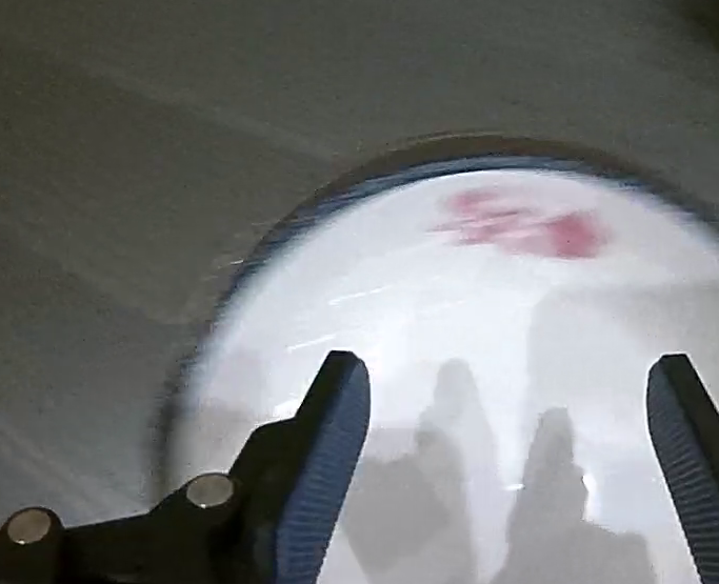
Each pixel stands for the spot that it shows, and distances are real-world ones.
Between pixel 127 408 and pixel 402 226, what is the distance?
112 mm

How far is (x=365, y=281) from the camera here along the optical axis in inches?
7.60

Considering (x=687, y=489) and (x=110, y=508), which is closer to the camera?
(x=687, y=489)

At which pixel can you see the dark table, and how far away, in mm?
(202, 13), 258 mm

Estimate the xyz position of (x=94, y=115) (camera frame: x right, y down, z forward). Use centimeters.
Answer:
(-11.4, -6.7, 24.8)

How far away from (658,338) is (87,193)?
0.21 m

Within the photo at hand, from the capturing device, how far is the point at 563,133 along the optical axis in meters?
0.22

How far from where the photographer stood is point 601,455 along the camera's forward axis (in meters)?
0.18

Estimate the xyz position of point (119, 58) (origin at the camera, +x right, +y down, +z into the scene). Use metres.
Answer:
(-0.109, -0.095, 0.256)

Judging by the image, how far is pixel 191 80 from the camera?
0.809 feet

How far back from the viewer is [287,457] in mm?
94

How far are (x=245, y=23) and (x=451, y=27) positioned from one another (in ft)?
0.28

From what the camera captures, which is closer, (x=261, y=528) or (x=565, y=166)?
(x=261, y=528)

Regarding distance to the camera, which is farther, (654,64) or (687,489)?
(654,64)

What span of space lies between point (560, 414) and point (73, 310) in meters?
0.17

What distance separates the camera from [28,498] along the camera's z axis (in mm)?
204

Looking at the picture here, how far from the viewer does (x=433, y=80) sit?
0.763 feet

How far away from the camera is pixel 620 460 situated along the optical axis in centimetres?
17.8
